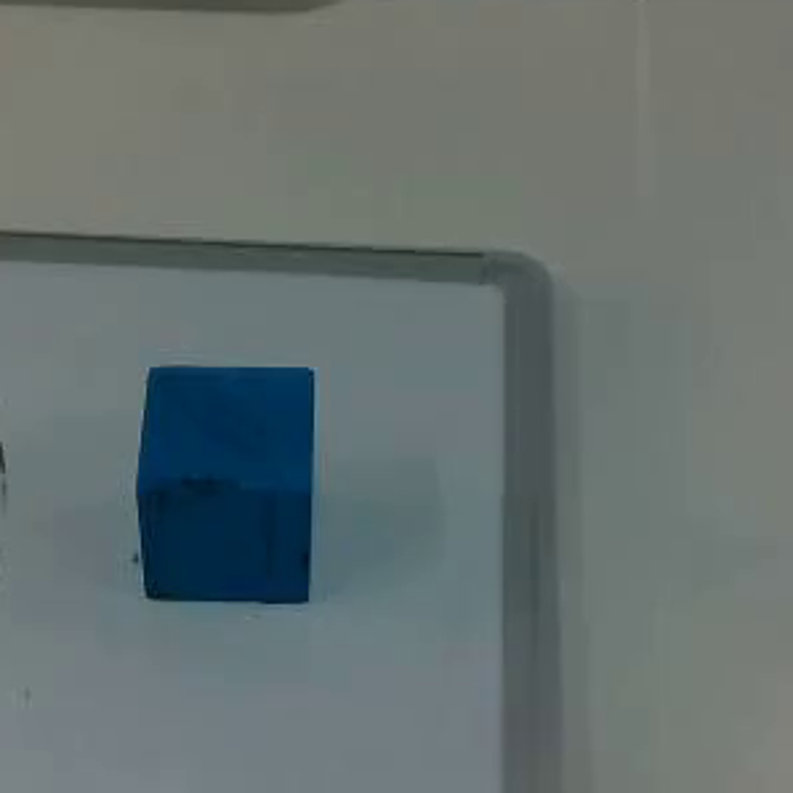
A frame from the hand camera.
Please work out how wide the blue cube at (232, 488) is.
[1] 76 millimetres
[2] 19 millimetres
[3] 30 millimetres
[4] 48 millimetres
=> [4] 48 millimetres
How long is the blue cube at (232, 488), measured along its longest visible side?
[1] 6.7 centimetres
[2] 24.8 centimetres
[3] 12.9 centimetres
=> [1] 6.7 centimetres
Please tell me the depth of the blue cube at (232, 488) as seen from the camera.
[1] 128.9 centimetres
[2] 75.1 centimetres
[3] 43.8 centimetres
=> [3] 43.8 centimetres
